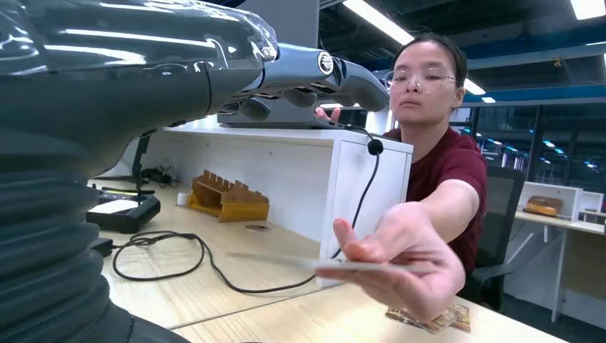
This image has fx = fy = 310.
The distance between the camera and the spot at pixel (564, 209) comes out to 234.0 cm.
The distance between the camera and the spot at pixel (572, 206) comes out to 230.8 cm.
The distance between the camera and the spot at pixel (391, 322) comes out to 41.1 cm.
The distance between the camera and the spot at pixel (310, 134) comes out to 51.8 cm.
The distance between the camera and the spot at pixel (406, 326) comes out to 40.5 cm.
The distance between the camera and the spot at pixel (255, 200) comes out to 93.1 cm.
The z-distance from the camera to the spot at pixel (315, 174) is 79.1 cm.
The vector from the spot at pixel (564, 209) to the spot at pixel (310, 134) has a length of 272.3 cm.
